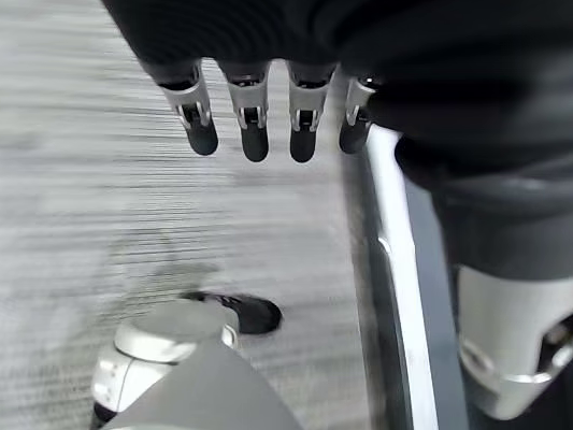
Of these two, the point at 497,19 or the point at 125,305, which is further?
the point at 125,305

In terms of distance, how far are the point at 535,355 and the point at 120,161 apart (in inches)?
25.39

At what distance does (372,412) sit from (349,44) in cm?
74.0

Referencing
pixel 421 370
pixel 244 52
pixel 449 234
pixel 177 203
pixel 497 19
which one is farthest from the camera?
pixel 177 203

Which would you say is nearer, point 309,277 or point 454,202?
point 454,202

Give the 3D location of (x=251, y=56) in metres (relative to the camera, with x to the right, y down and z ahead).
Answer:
(-0.009, -0.039, 0.085)

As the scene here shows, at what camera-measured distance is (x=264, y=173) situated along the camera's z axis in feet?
2.184

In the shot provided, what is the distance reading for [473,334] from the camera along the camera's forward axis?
7.1cm

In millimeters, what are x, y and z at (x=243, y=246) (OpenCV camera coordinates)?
(-80, 60, 630)

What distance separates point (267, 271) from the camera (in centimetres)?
63.3

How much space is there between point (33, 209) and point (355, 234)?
0.569m

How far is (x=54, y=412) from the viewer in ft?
1.680

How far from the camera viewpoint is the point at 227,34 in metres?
0.076

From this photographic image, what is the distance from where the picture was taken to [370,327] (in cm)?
67.5

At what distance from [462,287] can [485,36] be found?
0.046 meters

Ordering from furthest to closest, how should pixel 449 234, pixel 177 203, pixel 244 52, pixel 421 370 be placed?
pixel 177 203
pixel 421 370
pixel 244 52
pixel 449 234

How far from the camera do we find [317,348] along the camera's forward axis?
634mm

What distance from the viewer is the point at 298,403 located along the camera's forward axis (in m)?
0.605

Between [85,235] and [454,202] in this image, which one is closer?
[454,202]

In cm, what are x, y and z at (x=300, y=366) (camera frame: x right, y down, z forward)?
(2.7, 28.5, 61.9)

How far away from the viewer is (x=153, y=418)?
154 millimetres

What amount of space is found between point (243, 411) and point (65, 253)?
507 millimetres

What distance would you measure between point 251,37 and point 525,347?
0.084 m
